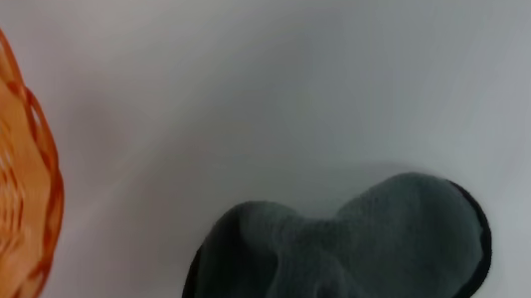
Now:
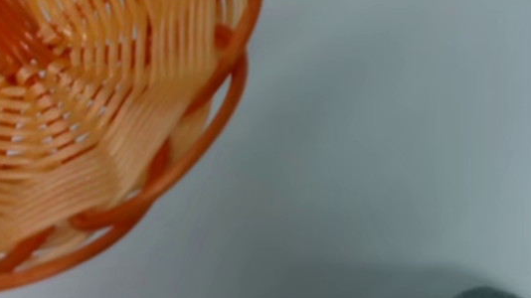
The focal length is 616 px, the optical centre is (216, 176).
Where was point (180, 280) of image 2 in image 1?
[167, 196]
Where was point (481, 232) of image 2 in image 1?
[415, 132]
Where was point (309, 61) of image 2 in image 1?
[258, 0]
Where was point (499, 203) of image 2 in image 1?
[430, 106]
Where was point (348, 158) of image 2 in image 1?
[298, 81]
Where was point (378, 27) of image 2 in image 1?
out of view
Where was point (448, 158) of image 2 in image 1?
[384, 72]
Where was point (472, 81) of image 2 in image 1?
[402, 2]
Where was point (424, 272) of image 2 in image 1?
[367, 170]
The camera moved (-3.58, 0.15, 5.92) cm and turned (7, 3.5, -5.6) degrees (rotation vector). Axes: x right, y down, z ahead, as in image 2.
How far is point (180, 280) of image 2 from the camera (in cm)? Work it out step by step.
Match in image 1: (167, 196)
Lens distortion: small
With the camera's turn undone = (167, 196) rotated by (-7, -3.5, 5.6) degrees = (123, 265)
Parallax in x = 123 - 180 = -57 px
Pixels from centre = 123 - 216 = -93 px
Depth = (focal length * move right - pixels from centre * move ahead) / parallax = (616 * (-3.58) - (-93) * 5.92) / (-57) = (-2205.28 - (-550.56)) / (-57) = -1654.72 / (-57) = 29.0 cm
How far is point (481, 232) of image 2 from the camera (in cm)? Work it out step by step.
Match in image 1: (415, 132)
Lens distortion: small
With the camera's turn undone = (415, 132) rotated by (-7, -3.5, 5.6) degrees = (374, 225)
Parallax in x = 374 - 481 = -107 px
Pixels from centre = 374 - 216 = 158 px
Depth = (focal length * move right - pixels from centre * move ahead) / parallax = (616 * (-3.58) - 158 * 5.92) / (-107) = (-2205.28 - 935.36) / (-107) = -3140.64 / (-107) = 29.4 cm
